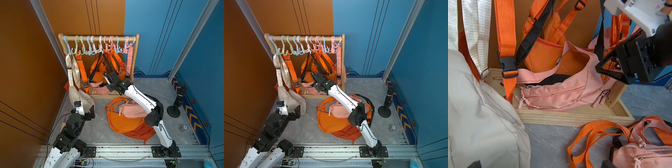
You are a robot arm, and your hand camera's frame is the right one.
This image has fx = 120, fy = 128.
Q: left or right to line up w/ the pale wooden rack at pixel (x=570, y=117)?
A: right
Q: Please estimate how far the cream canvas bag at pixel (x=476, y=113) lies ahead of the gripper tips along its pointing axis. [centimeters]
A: 8.5
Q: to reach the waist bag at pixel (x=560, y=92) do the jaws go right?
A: yes
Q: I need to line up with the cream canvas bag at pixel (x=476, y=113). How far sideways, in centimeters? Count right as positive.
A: -9.4
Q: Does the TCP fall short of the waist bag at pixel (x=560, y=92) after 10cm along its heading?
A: yes
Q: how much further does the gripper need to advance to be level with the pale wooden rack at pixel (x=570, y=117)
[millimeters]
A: 279
